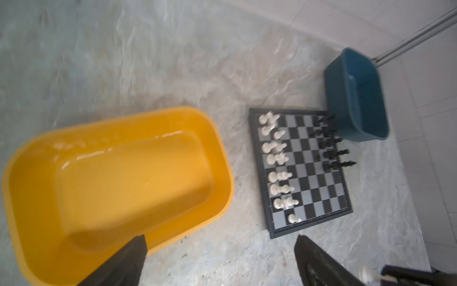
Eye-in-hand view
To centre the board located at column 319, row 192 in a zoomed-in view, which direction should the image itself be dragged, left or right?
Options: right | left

left

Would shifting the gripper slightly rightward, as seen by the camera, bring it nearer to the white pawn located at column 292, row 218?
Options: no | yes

yes

